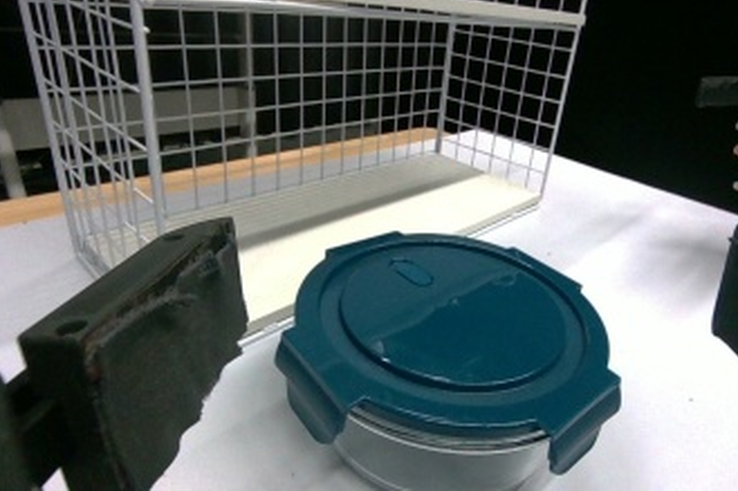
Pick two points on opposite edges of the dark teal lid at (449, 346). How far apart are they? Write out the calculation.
True span ≈ 14.0 cm
Edge pixels: (294, 326), (605, 367)
Span in the image = √((605 − 294)² + (367 − 326)²) = 314 px
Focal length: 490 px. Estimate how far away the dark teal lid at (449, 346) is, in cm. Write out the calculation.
Depth = focal length × true span / span in the image = 490 × 14.0 / 314 = 21.8 cm
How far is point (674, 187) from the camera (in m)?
0.726
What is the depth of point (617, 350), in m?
0.330
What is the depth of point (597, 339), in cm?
23.3
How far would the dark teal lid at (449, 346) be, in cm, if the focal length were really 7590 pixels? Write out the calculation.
Depth = focal length × true span / span in the image = 7590 × 14.0 / 314 = 338.4 cm
